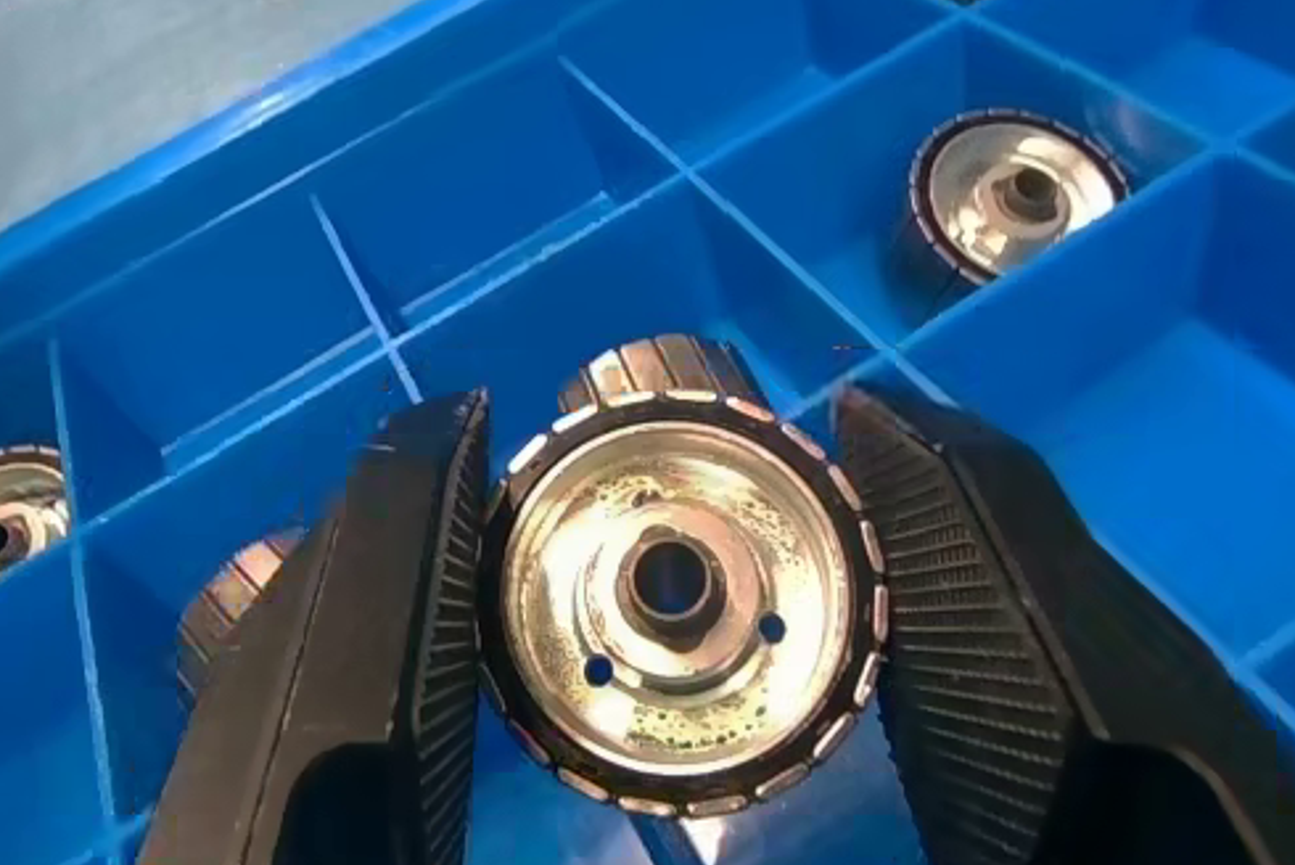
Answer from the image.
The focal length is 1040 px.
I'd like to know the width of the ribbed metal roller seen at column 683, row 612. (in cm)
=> roughly 3.6 centimetres
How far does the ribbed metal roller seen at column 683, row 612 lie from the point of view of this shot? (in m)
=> It's roughly 0.089 metres from the lens.
